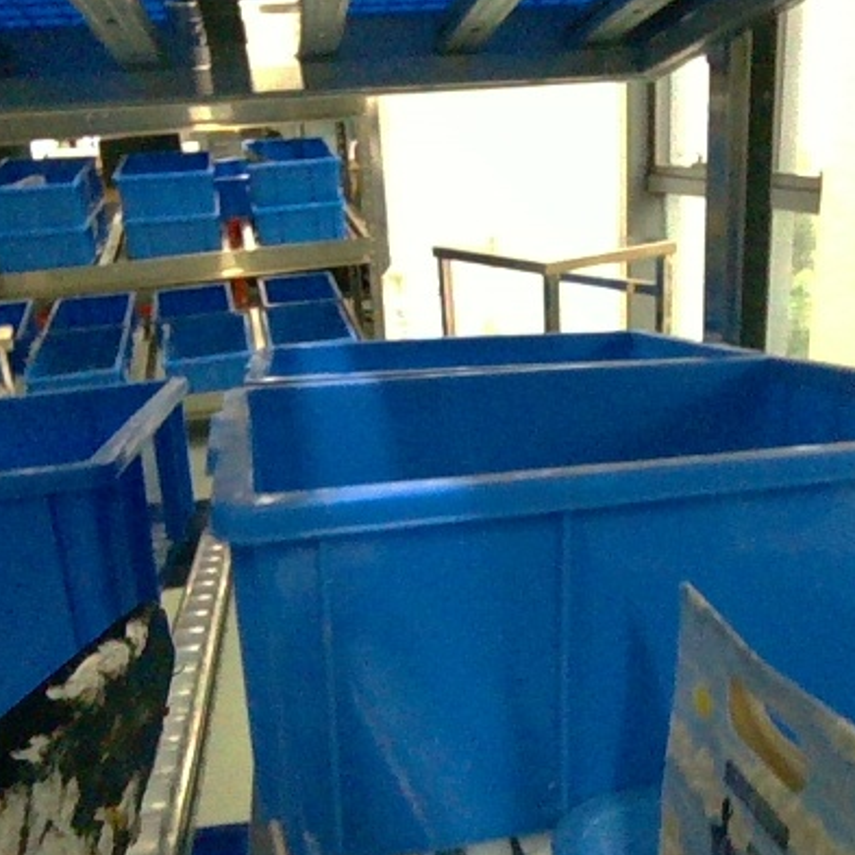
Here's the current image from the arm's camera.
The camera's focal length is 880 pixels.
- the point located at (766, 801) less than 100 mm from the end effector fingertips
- no
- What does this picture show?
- It shows open blue plastic bins up close, with more blue bins on metal racks behind them and bright windows to the right.
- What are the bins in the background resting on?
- They are resting on the shelves of a metal rack.
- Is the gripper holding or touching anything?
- It isn't clear from this view whether the gripper is holding or touching anything.
